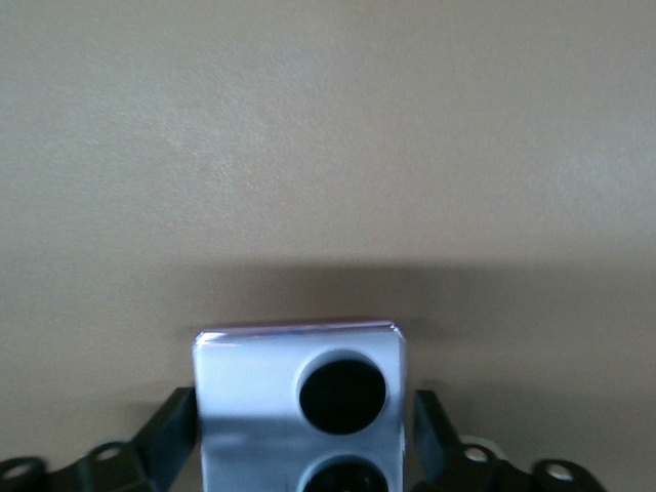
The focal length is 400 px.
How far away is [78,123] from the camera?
0.144 m

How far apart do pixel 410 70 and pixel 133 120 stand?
0.344 feet

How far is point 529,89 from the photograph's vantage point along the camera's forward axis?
0.153 metres

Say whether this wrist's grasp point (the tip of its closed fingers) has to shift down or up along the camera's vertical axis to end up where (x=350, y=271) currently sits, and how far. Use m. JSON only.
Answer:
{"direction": "up", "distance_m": 0.054}

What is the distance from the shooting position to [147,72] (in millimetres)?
144

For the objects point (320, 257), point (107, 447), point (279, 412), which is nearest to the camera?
point (107, 447)

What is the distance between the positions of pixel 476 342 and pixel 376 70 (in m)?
0.114

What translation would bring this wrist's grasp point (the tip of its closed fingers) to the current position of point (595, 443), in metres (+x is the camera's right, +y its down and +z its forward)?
(0.123, 0.020, 0.003)

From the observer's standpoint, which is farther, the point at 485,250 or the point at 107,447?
the point at 485,250

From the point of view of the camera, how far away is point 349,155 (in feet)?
0.495

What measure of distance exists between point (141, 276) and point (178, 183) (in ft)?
0.124

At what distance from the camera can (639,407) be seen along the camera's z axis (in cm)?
16.8

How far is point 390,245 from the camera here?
0.508 ft

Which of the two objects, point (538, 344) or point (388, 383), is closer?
point (388, 383)

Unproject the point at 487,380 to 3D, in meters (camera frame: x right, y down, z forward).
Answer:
(0.064, 0.053, 0.162)

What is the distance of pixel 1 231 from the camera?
0.145 metres

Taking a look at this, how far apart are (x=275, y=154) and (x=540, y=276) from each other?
11.6cm

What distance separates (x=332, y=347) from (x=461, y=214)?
73 millimetres

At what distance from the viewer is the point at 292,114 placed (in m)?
0.148

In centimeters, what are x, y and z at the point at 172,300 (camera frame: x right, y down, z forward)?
(-6.1, 1.9, 15.1)

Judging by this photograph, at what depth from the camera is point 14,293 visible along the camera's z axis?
14.7cm

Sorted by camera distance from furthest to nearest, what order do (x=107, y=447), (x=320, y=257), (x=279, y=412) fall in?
(x=320, y=257) → (x=279, y=412) → (x=107, y=447)

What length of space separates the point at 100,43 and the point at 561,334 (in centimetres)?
21.0

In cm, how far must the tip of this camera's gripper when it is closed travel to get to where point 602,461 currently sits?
12.9

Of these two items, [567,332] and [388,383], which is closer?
[388,383]

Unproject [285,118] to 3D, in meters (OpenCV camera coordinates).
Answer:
(-0.017, -0.049, 0.148)

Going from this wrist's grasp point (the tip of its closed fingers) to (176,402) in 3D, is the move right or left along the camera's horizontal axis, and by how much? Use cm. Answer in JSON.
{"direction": "left", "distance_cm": 4.3}
